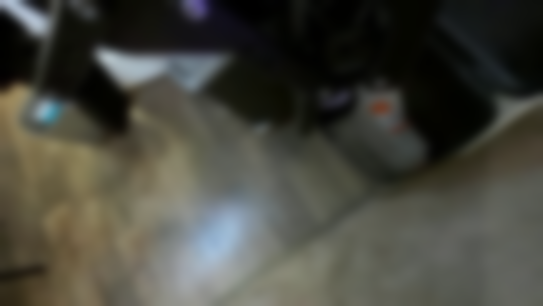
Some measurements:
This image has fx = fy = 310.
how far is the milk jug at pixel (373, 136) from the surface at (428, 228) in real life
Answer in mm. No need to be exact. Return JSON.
{"estimate_mm": 380}

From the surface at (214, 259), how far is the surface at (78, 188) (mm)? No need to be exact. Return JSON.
{"estimate_mm": 801}

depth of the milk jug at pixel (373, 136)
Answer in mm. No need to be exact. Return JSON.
{"estimate_mm": 891}

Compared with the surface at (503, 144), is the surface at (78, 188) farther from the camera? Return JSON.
{"estimate": true}

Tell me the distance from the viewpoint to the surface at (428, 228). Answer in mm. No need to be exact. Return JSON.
{"estimate_mm": 1005}

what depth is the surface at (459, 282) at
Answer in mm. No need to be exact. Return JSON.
{"estimate_mm": 947}

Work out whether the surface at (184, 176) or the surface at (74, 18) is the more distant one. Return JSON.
{"estimate": "surface at (184, 176)"}

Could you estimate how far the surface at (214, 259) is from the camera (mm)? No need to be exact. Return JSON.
{"estimate_mm": 1212}

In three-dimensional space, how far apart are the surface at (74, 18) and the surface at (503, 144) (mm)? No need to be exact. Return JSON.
{"estimate_mm": 1216}

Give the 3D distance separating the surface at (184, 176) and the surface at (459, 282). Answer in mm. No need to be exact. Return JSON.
{"estimate_mm": 1063}

